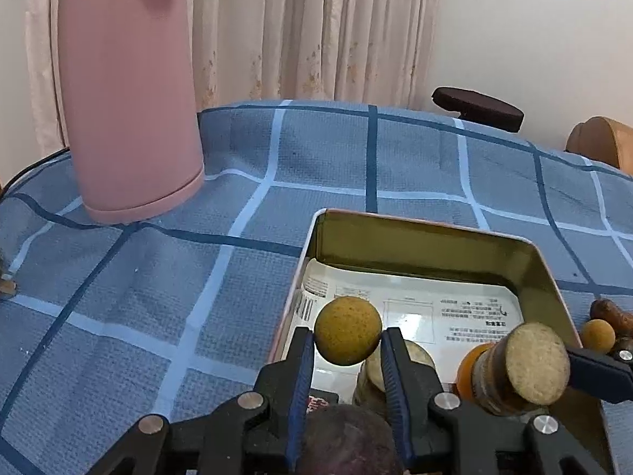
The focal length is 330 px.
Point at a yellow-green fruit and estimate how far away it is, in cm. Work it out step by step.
Position in the image: (347, 327)
Edge pixels: (348, 296), (348, 365)
Apparent size = 365 - 296 = 69 px
True size ≈ 2.5 cm
Distance = focal length × true size / apparent size = 330 × 2.5 / 69 = 12.0 cm
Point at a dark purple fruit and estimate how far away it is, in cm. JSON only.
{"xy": [347, 473], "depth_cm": 8.3}
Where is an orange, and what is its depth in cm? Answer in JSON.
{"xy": [464, 371], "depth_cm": 13.3}
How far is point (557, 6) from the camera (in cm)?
146.1
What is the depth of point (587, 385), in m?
0.103
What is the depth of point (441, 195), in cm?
31.4
